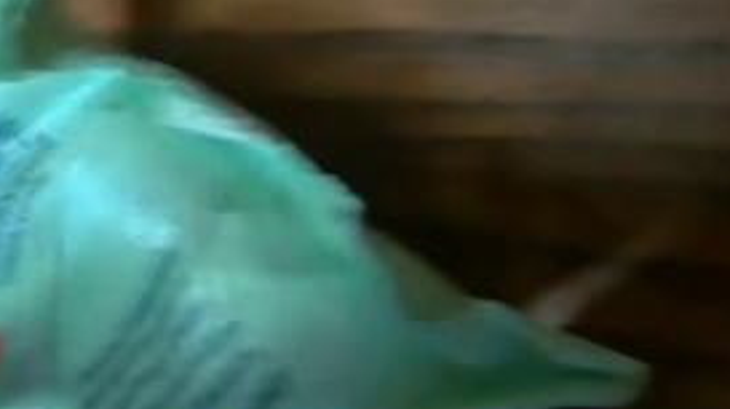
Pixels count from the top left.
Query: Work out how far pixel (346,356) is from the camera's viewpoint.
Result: Somewhere near 8 cm.
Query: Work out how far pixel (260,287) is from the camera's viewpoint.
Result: Somewhere near 8 cm.
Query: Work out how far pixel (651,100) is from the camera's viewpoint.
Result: Somewhere near 9 cm.
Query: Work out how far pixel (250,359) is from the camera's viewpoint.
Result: Somewhere near 8 cm.
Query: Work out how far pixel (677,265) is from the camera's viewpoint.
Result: Somewhere near 9 cm.
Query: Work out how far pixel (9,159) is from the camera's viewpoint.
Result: Somewhere near 8 cm.
